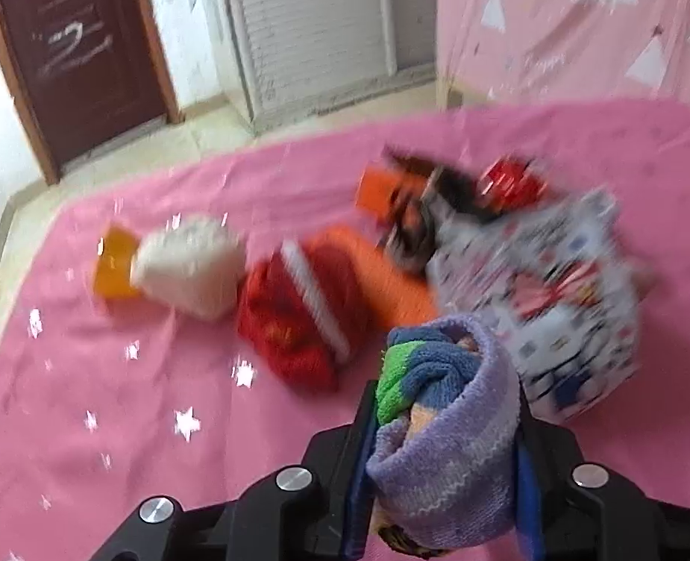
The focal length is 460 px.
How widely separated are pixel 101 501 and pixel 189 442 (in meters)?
0.051

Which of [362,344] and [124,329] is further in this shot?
[124,329]

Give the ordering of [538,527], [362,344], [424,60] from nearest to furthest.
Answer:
[538,527] → [362,344] → [424,60]

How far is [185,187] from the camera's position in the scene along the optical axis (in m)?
0.320

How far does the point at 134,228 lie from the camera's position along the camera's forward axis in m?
0.298

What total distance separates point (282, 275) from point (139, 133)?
2.625 metres

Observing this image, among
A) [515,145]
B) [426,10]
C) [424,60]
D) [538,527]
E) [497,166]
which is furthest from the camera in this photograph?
[424,60]

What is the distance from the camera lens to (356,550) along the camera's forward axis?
0.237ft

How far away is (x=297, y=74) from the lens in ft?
6.512

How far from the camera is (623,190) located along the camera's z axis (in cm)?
24.4

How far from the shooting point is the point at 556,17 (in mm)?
1096

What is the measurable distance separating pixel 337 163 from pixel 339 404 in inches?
7.17

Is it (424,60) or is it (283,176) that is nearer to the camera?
(283,176)

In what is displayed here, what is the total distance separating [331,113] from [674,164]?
2033 millimetres

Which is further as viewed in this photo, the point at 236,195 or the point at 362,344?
the point at 236,195

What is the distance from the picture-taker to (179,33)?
210.2 centimetres

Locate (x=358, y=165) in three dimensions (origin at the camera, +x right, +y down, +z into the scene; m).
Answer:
(0.008, -0.077, 0.302)

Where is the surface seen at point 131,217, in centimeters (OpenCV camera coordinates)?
(-15.8, -4.5, 30.8)

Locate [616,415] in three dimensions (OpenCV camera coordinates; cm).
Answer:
(10.1, 5.3, 14.7)

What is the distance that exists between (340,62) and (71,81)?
1495mm

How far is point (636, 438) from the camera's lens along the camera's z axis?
0.138m

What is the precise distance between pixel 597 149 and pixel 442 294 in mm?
218

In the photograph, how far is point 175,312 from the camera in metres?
0.230
